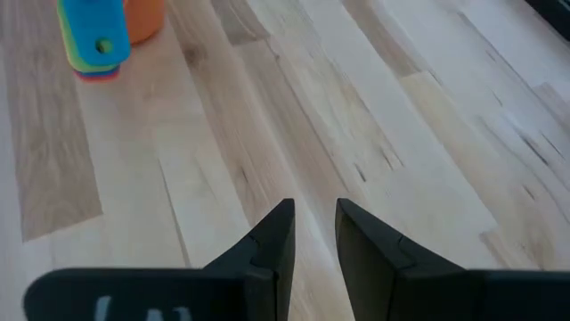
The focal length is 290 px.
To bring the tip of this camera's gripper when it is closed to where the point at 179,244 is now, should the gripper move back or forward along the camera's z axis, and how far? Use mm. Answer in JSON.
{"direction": "forward", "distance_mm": 83}

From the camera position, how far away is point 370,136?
0.799 ft

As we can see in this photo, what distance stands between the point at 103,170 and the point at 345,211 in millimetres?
192

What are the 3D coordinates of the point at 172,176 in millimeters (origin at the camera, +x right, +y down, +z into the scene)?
(-85, 11, 212)

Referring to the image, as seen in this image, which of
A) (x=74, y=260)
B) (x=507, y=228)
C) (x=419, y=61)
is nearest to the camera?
(x=74, y=260)

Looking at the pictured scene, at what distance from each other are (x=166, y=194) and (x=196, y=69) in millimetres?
116

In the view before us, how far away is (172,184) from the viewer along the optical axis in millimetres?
210

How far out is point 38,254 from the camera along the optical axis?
0.595 ft

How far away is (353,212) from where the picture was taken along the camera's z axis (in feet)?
0.30

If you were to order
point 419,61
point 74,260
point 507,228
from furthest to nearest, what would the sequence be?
point 419,61 → point 507,228 → point 74,260

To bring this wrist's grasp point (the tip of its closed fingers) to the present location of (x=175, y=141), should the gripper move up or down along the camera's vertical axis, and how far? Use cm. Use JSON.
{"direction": "up", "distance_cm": 3.5}

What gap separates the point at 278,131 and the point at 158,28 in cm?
14.9

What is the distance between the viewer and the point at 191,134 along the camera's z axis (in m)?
0.23

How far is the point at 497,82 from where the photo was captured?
286 mm

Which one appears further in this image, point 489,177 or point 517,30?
point 517,30

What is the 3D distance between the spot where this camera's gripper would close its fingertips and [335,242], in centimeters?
10.4

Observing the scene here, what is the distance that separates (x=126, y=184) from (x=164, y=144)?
40 mm

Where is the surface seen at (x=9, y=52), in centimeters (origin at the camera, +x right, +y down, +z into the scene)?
(-23.5, -9.3, 24.2)

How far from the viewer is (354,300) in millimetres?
85

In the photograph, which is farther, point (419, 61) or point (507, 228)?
point (419, 61)

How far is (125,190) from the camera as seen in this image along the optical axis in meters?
0.20

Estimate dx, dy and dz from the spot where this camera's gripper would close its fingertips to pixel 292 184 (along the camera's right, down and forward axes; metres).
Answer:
(-0.008, -0.002, 0.110)

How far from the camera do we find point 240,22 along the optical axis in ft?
0.93

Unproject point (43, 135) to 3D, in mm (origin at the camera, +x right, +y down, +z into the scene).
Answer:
(-185, -20, 215)

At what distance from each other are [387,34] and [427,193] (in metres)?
0.17

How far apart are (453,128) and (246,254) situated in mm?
252

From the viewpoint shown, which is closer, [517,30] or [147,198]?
[147,198]
